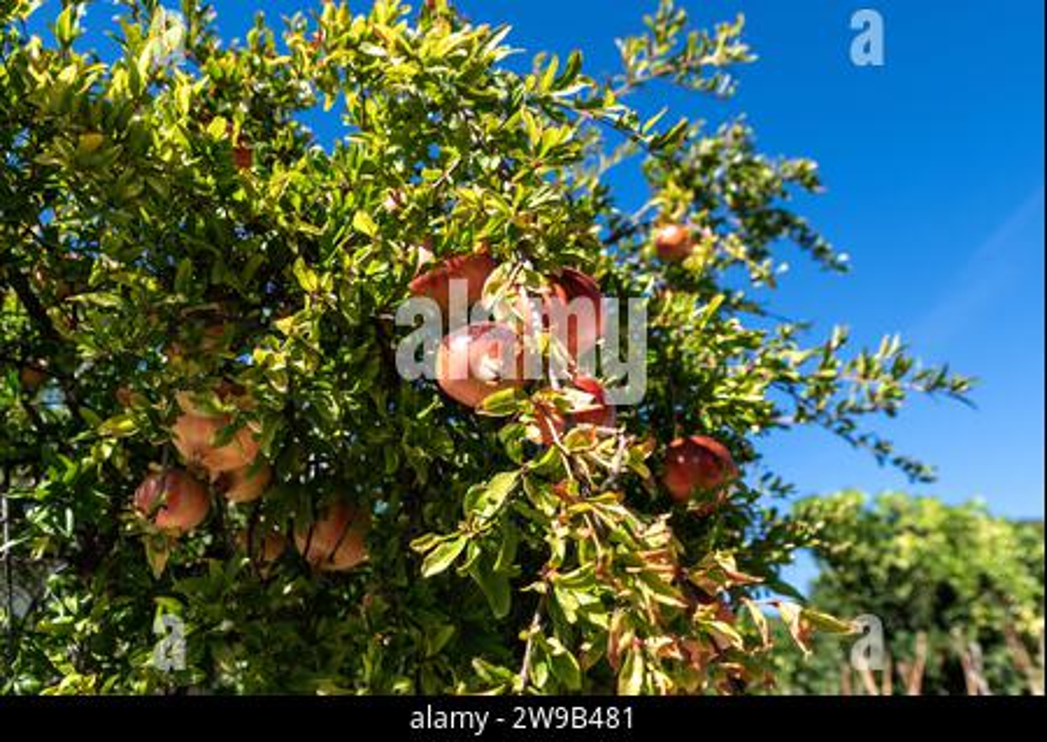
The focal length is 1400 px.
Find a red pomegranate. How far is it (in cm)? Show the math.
Location: (480, 361)
Edges: (438, 382), (520, 343)
Span in pixels = sqrt((520 - 438)^2 + (382 - 343)^2) = 91 px
Actual span ≈ 8.5 cm
Depth = focal length * actual span / span in pixels = 1400 * 8.5 / 91 = 130.8 cm
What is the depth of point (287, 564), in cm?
161.0
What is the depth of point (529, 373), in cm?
130.0
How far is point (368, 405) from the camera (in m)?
1.421
